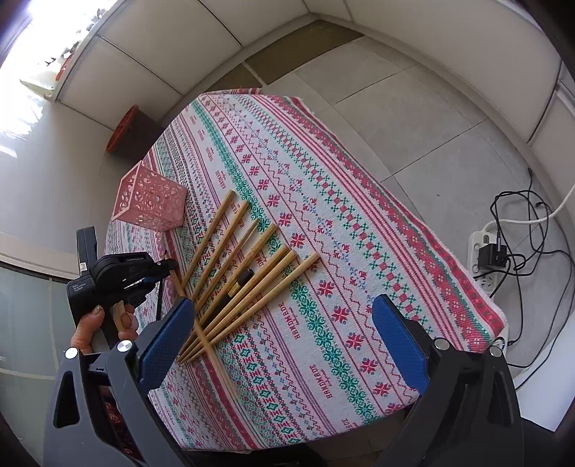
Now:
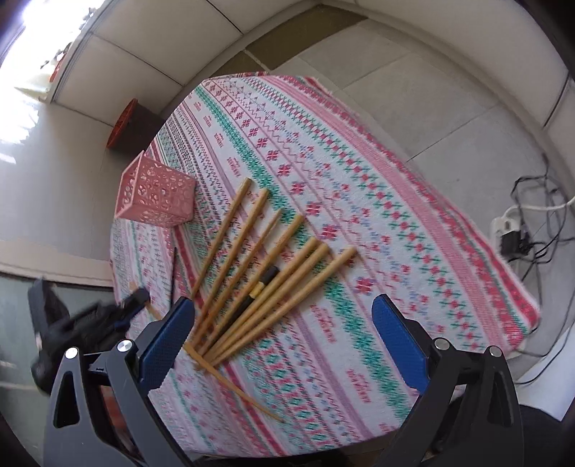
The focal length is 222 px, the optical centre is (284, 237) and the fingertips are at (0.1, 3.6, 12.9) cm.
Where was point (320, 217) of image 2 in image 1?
[290, 227]
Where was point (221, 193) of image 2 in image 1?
[208, 202]
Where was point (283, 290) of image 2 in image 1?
[256, 290]
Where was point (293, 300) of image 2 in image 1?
[264, 299]
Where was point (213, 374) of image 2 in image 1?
[193, 366]
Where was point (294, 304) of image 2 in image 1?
[264, 303]
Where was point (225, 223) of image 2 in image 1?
[210, 229]
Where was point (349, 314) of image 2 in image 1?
[312, 313]
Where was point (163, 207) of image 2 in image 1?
[156, 212]
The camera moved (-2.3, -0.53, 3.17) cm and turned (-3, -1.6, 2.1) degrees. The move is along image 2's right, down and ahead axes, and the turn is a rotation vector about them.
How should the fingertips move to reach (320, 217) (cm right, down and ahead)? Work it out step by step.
Same point in image 1: (290, 227)
Lens distortion: small
Corrected for the turn = (290, 227) rotated by (3, 1.6, -2.1) degrees = (296, 215)
Disparity in x = 296 - 320 = -24 px
Pixels from centre = 296 - 284 = 12 px
Depth = (focal length * move right - pixels from centre * move ahead) / disparity = (222 * (-2.3) - 12 * 3.17) / (-24) = (-510.6 - 38.04) / (-24) = -548.64 / (-24) = 22.9 cm
Right of the camera = (x - centre x) * depth / focal length = (320 - 284) * 22.9 / 222 = 3.7 cm
Down from the camera = (y - centre y) * depth / focal length = (217 - 237) * 22.9 / 222 = -2.1 cm
Offset = (right, down, depth) - fingertips = (3.7, -2.1, 22.9) - (0.1, 3.6, 12.9) = (3.6, -5.7, 10.0) cm
Between the fingers? no
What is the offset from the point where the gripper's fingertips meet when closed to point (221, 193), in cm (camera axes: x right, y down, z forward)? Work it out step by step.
Same point in image 1: (208, 202)
Lens distortion: small
Corrected for the turn = (208, 202) rotated by (3, 1.6, -2.1) degrees = (213, 193)
Disparity in x = 213 - 221 = -8 px, too small to triangulate
Estimated depth: about 30.4 cm
Right of the camera: about -8.9 cm
Down from the camera: about -6.4 cm
Offset = (right, down, depth) - fingertips = (-8.9, -6.4, 30.4) - (0.1, 3.6, 12.9) = (-9.0, -10.0, 17.5) cm
Between the fingers? no
